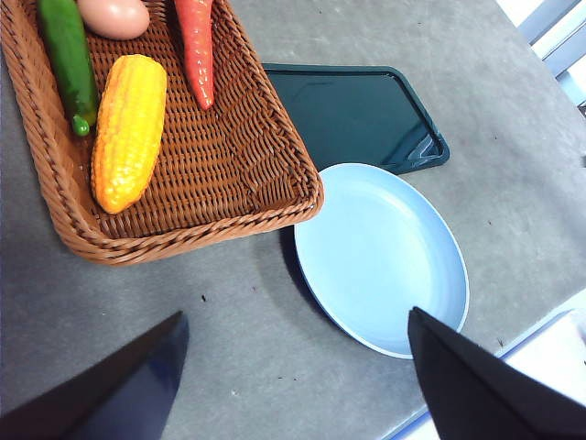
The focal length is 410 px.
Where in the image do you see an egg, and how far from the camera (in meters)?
(113, 16), 0.359 meters

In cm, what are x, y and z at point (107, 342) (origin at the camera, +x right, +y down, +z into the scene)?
(-12.9, 8.2, 28.0)

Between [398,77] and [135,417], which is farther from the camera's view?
[398,77]

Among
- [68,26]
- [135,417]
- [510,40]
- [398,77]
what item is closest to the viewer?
[135,417]

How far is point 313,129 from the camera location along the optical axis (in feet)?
1.549

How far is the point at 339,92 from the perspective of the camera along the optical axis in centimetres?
52.8

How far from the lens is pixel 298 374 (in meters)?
0.330

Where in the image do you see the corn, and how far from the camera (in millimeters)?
(128, 132), 296 millimeters

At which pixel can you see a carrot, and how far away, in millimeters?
(195, 46), 383 millimeters

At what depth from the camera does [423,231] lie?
0.466 metres

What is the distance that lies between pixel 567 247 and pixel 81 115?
63.8 centimetres

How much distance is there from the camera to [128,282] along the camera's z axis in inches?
11.97

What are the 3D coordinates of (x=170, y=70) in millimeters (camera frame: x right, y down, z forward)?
(-124, -145, 402)

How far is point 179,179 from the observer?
350 millimetres

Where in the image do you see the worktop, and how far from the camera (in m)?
[229, 321], 0.325 m

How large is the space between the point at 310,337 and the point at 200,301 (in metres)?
0.097

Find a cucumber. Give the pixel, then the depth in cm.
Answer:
[69, 60], 32.5 cm

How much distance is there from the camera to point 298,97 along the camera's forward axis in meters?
0.487

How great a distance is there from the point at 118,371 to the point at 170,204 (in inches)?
10.31

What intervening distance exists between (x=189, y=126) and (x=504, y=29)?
0.853m

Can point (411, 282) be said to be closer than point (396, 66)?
Yes

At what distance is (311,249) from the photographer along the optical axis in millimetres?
387

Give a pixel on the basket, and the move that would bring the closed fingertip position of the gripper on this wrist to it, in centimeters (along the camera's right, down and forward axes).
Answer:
[265, 156], offset (-3.1, -8.7, 24.8)
